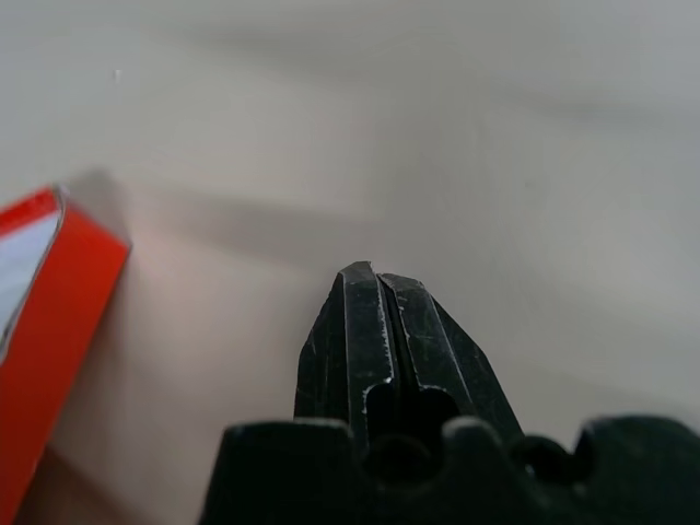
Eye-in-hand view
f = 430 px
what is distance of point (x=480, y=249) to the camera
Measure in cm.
10.9 cm.
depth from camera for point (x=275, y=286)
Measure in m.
0.113 m.
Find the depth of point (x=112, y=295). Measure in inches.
4.5 in.
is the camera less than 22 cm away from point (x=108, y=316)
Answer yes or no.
Yes.
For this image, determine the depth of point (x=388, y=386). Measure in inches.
2.4 in.
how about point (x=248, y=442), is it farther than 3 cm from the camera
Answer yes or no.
Yes.
